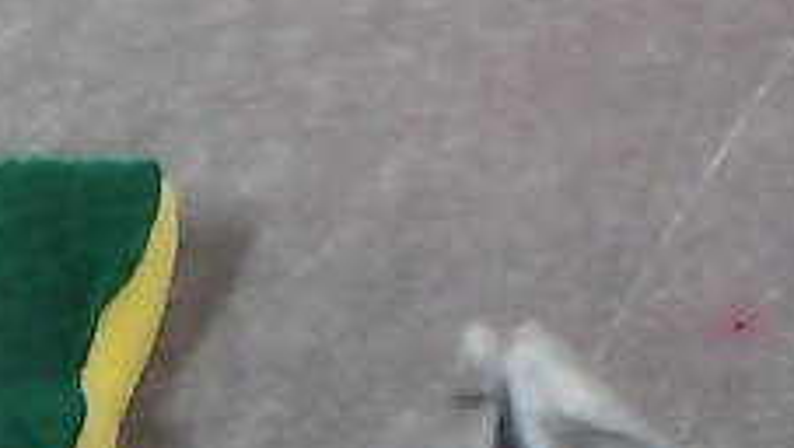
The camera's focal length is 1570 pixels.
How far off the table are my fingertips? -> 12.1 cm
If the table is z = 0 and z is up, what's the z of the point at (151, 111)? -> 0.0 cm
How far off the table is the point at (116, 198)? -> 3.1 cm
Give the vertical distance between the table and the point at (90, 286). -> 2.5 cm
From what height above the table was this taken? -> 21.5 cm
